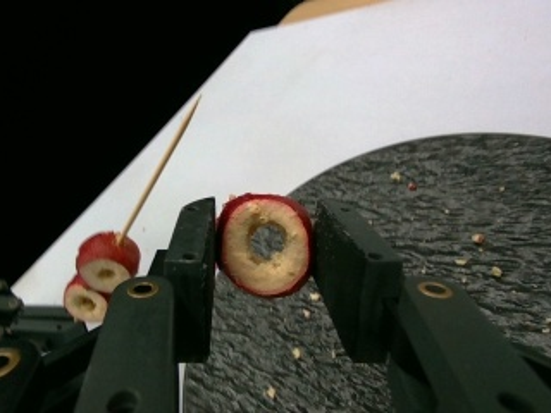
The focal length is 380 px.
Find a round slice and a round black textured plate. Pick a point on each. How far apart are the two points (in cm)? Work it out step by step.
Round slice: at (262, 221), depth ~ 8.6 cm
Round black textured plate: at (507, 186), depth ~ 16.1 cm
Difference across the image ~ 11.3 cm
Depth difference = 16.1 - 8.6 = 7.5 cm
Total distance = sqrt(difference across the image**2 + depth difference**2) = sqrt(11.3**2 + 7.5**2) = 13.6 cm
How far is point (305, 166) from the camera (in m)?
0.279
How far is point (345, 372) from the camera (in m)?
0.159
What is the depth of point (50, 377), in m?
0.060
